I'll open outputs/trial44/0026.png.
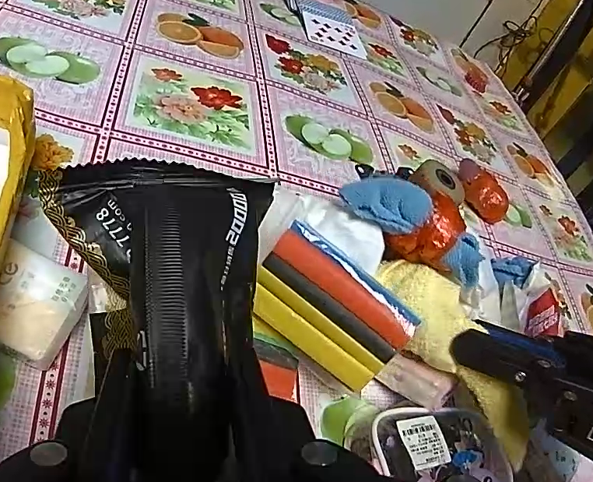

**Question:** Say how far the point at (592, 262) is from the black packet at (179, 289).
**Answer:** 60.9 cm

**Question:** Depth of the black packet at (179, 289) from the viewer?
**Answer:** 11.3 cm

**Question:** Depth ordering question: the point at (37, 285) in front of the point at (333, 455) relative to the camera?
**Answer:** No

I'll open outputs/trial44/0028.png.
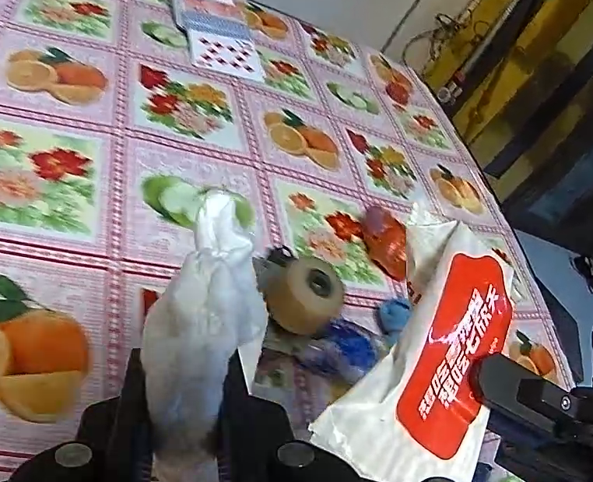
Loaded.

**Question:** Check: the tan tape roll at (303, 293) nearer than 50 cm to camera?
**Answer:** Yes

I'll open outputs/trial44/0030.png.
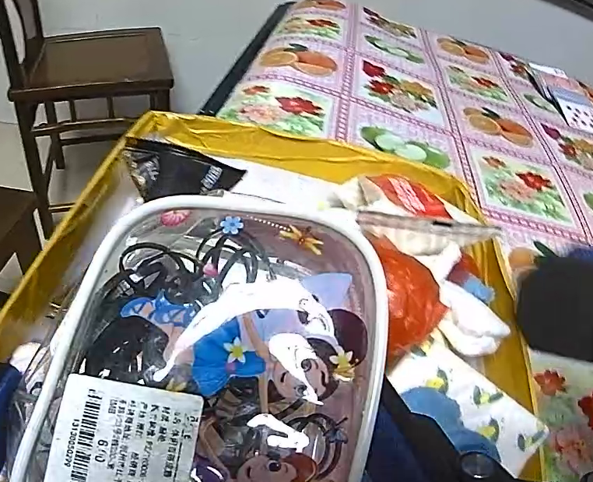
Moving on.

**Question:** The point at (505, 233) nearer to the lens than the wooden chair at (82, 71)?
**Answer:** Yes

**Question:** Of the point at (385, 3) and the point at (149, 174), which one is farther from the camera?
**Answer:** The point at (385, 3)

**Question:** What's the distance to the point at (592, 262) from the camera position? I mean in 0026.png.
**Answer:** 54.8 cm

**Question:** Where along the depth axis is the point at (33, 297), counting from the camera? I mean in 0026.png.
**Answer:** 18.9 cm

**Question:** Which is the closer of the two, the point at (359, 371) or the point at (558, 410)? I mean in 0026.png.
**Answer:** The point at (558, 410)

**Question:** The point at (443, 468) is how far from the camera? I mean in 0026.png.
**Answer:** 22.5 cm

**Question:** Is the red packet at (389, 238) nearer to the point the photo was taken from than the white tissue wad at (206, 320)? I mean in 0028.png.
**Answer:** No

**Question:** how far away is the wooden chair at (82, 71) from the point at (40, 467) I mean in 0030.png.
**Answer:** 121.0 cm

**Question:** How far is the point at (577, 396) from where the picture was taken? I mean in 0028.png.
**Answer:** 16.0 cm

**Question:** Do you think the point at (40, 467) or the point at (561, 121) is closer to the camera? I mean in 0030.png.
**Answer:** The point at (40, 467)

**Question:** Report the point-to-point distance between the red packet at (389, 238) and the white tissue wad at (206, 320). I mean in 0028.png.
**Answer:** 32.2 cm

